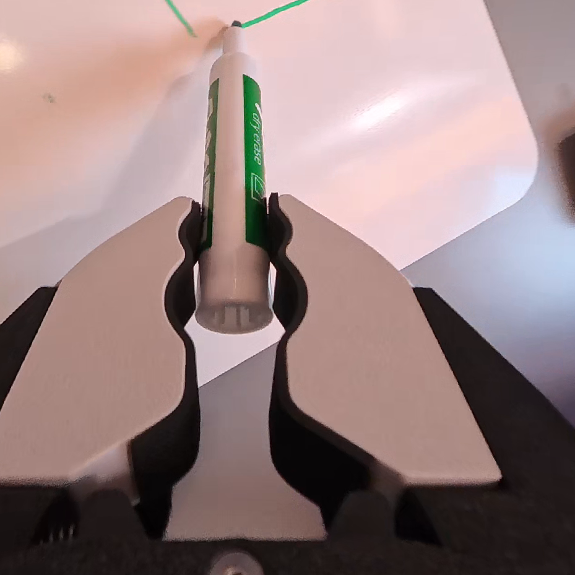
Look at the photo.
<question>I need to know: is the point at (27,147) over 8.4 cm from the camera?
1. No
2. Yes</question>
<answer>2</answer>
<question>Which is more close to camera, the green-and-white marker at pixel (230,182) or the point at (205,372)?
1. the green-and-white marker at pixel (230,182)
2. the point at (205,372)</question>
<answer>1</answer>
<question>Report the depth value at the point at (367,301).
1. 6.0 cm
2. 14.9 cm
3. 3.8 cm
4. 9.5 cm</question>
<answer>4</answer>
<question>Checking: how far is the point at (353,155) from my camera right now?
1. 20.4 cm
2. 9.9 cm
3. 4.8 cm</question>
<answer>1</answer>
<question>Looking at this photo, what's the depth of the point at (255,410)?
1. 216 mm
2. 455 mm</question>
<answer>1</answer>
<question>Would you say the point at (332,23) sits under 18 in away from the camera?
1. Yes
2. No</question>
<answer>1</answer>
